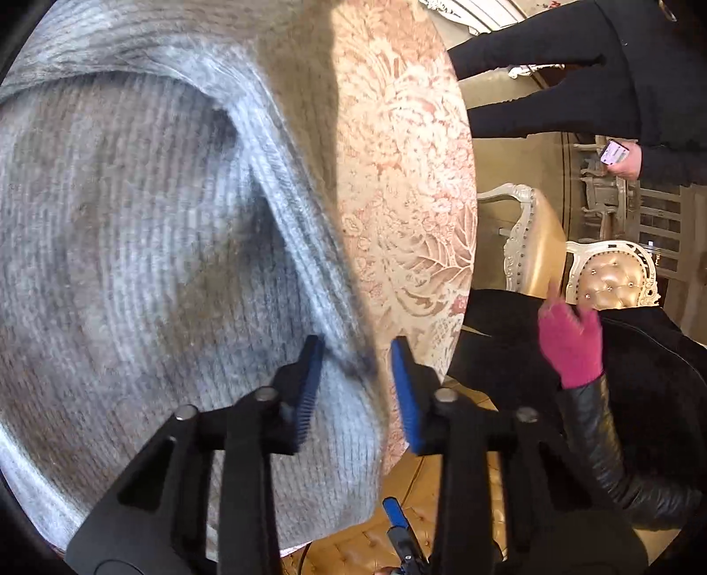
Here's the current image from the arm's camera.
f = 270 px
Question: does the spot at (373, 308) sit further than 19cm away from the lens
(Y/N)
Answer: N

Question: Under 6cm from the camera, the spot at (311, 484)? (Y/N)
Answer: N

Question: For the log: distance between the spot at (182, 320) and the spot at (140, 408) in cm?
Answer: 4.8cm

